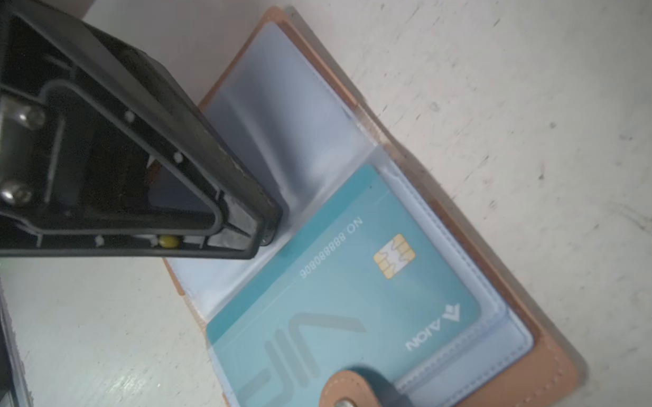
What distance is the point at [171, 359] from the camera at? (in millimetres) Approximately 151 mm.
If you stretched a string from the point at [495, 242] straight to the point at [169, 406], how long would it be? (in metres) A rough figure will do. Around 0.15 m, point to point.
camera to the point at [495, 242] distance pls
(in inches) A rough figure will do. I'd estimate 4 in.
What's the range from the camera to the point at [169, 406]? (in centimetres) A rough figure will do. Its depth is about 15 cm.
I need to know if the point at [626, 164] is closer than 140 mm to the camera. Yes
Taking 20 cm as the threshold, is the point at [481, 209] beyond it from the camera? No
